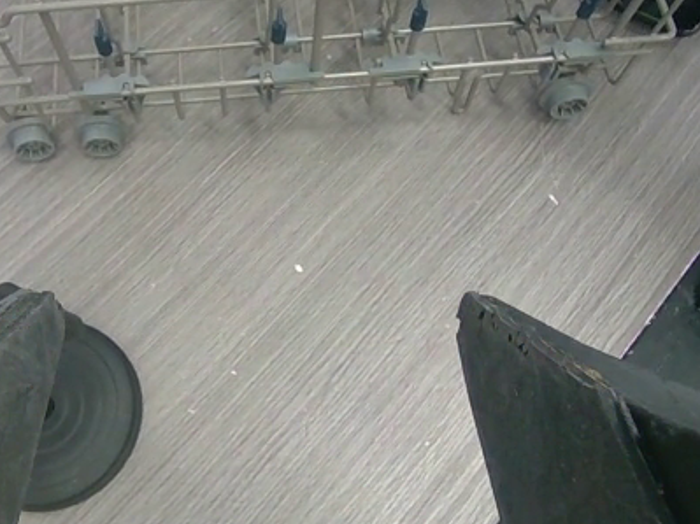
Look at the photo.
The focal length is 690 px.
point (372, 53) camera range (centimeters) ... 51.8
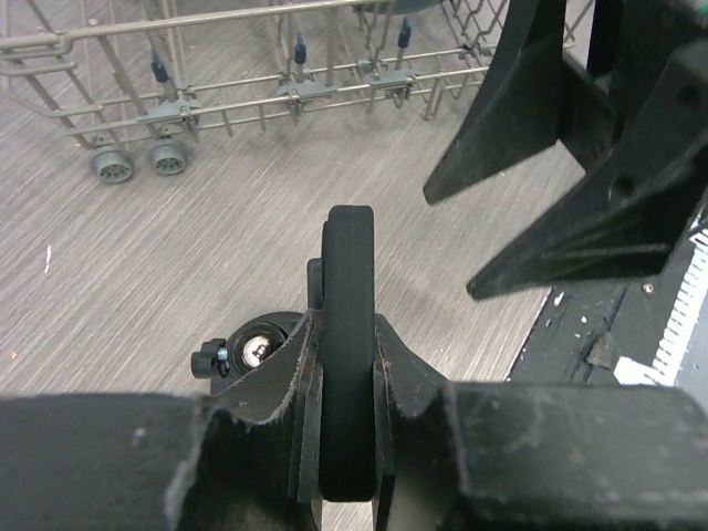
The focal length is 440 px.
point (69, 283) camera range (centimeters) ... 35.4
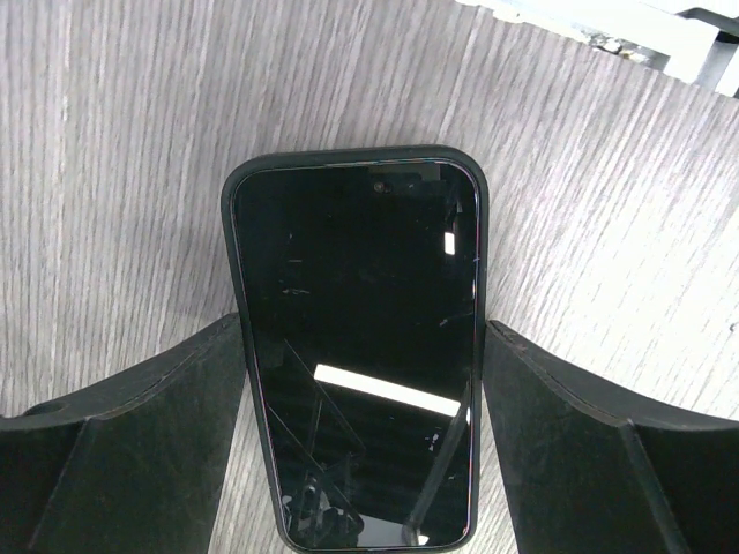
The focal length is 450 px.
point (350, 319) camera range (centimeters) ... 14.2
